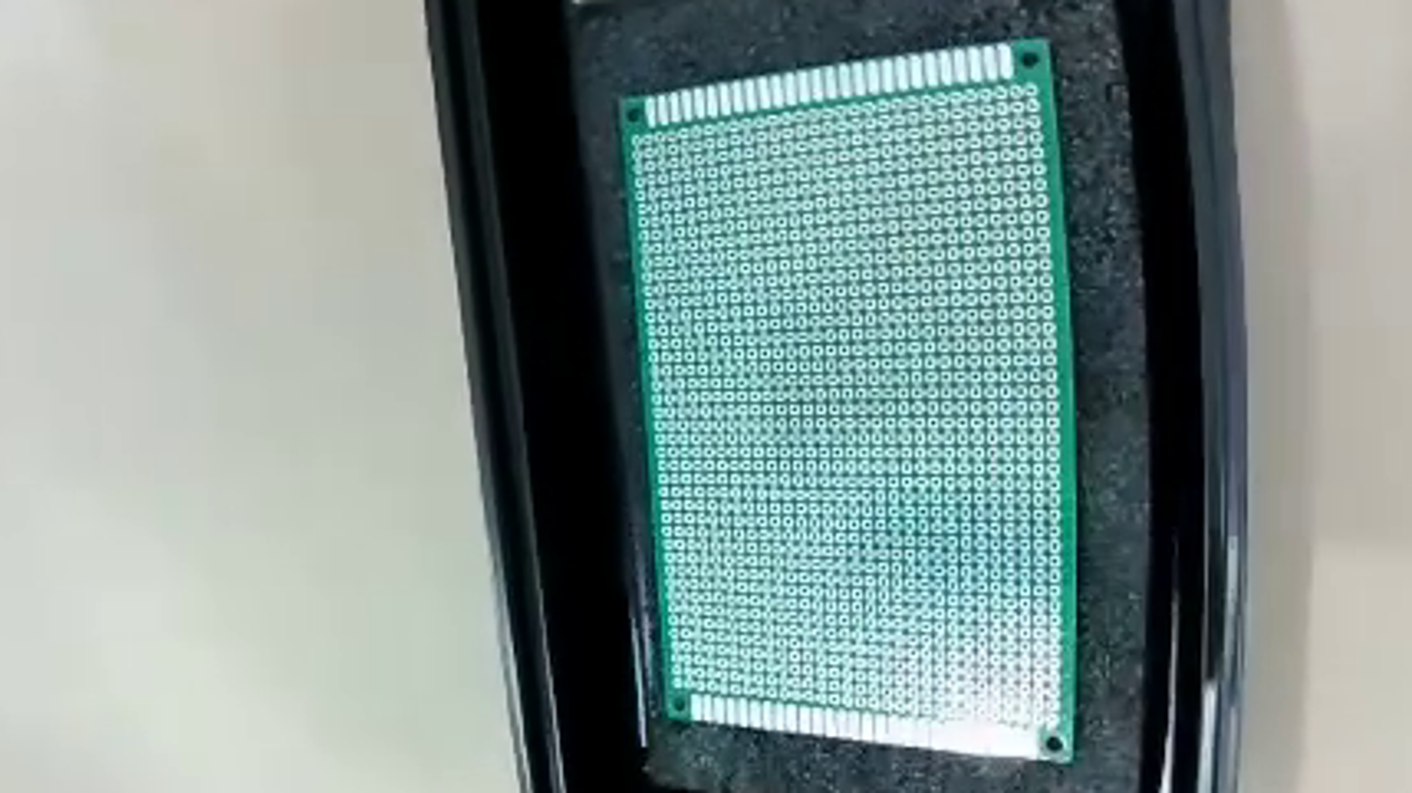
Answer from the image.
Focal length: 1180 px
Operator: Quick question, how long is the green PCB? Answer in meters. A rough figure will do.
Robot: 0.12 m
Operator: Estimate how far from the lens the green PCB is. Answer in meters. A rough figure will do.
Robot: 0.19 m
